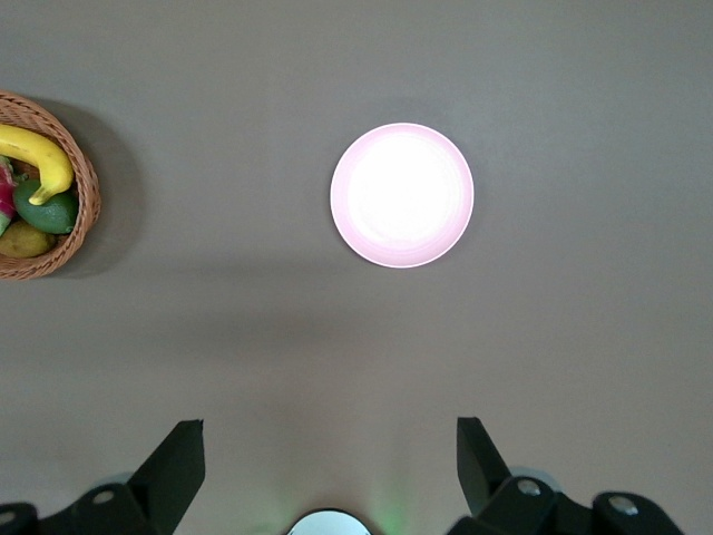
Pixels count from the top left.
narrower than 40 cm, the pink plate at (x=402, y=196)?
yes

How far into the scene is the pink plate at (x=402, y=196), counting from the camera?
61.1 cm

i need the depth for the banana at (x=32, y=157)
56.0 cm

